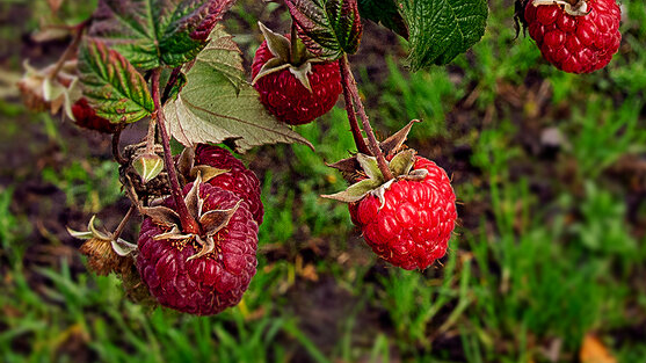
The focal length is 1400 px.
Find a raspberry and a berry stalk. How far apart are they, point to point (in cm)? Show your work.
Raspberry: pixel (200, 258), depth ≈ 25.0 cm
Berry stalk: pixel (169, 161), depth ≈ 24.1 cm
Gap across the image ≈ 1.9 cm
Depth gap = 25.0 - 24.1 = 0.9 cm
Distance = sqrt(gap across the image^2 + depth gap^2) = sqrt(1.9^2 + 0.9^2) = 2.1 cm
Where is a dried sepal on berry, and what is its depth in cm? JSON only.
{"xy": [201, 217], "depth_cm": 25.0}
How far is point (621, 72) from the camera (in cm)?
65.0
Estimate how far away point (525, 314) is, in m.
0.538
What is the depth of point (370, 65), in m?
0.626
